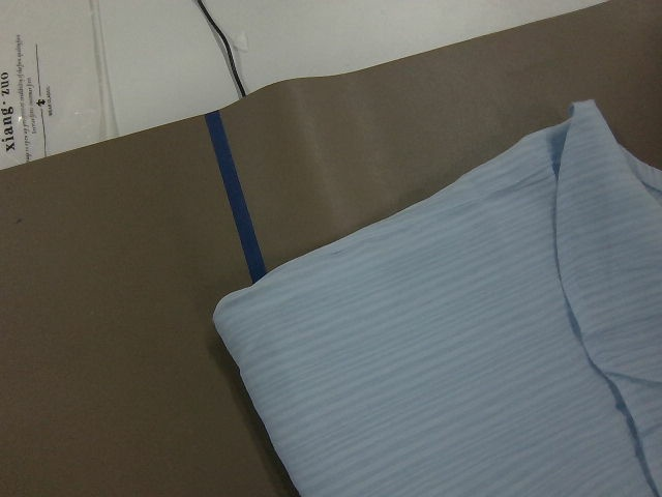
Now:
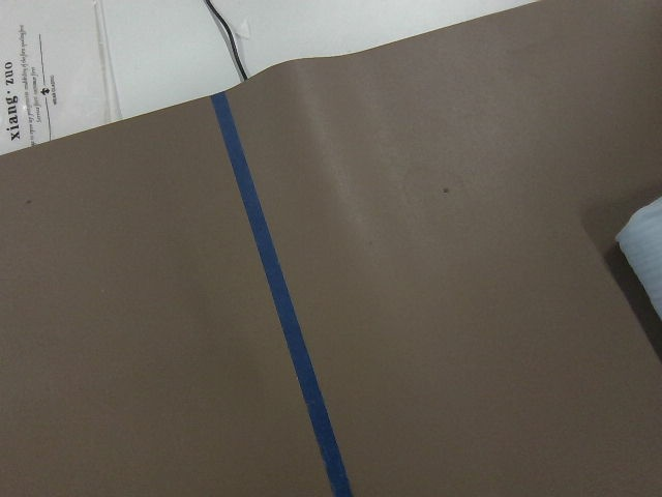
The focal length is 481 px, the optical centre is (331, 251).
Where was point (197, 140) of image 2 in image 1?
[190, 159]
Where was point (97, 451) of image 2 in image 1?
[83, 477]
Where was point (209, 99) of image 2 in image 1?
[203, 118]
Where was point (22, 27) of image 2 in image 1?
[18, 37]
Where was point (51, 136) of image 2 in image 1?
[45, 148]
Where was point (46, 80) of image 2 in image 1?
[41, 91]
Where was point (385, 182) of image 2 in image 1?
[379, 205]
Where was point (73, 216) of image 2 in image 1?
[64, 236]
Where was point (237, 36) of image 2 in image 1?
[235, 49]
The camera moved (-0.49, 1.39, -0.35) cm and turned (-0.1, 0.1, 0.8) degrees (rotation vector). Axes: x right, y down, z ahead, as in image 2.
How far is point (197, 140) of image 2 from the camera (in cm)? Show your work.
In image 1: (190, 159)
Lens distortion: small
With the camera's turn undone = (190, 159) rotated by (0.1, -0.1, -0.8) degrees = (188, 160)
Parallax in y = 160 - 140 = 20 px
Pixels from centre = 160 - 251 = -91 px
Depth = (focal length * move down - pixels from centre * move ahead) / parallax = (481 * 1.39 - (-91) * (-0.35)) / 20 = (668.59 - 31.85) / 20 = 636.74 / 20 = 31.8 cm
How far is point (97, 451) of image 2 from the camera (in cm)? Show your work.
In image 1: (83, 477)
Lens distortion: small
With the camera's turn undone = (83, 477) rotated by (0.1, -0.1, -0.8) degrees = (85, 480)
Parallax in y = 480 - 451 = 29 px
Pixels from centre = 480 - 251 = 229 px
Depth = (focal length * move down - pixels from centre * move ahead) / parallax = (481 * 1.39 - 229 * (-0.35)) / 29 = (668.59 - (-80.15)) / 29 = 748.74 / 29 = 25.8 cm
